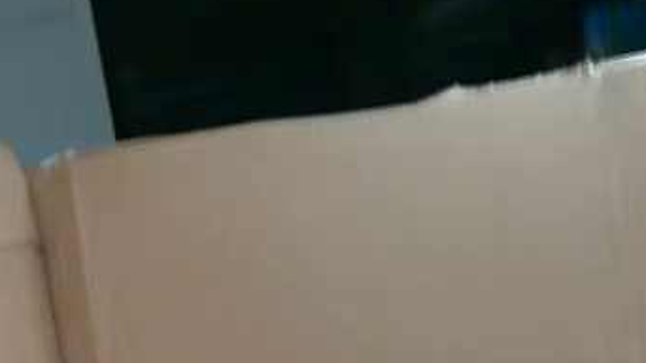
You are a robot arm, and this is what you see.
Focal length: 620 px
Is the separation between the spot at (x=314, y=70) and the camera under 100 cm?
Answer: Nope.
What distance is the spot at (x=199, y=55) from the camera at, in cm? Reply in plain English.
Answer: It's 267.8 cm away.
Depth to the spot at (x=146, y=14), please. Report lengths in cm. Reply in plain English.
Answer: It's about 272.1 cm away.
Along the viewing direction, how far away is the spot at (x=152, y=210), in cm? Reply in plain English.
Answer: It's roughly 80.3 cm from the lens.
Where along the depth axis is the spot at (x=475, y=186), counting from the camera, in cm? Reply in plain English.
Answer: 72.0 cm.
